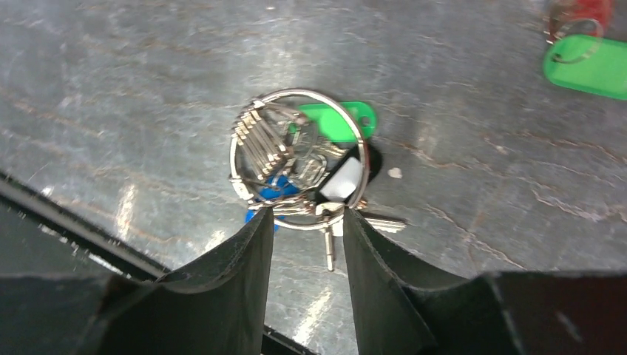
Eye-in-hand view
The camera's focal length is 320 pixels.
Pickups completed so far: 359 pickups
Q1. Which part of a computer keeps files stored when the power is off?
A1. The storage drive

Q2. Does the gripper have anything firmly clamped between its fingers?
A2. No, nothing looks firmly clamped

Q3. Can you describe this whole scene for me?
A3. A bunch of metal keys and colourful tags lies with a large metal ring on a dark, veined, stone-like surface. Black gripper fingers reach in from the bottom edge, and more green and red tags are partly visible in the top right corner.

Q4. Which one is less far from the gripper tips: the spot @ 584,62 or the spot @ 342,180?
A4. spot @ 342,180

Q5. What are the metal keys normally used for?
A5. Opening and closing locks

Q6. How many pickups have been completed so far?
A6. 359 pickups have been completed so far.

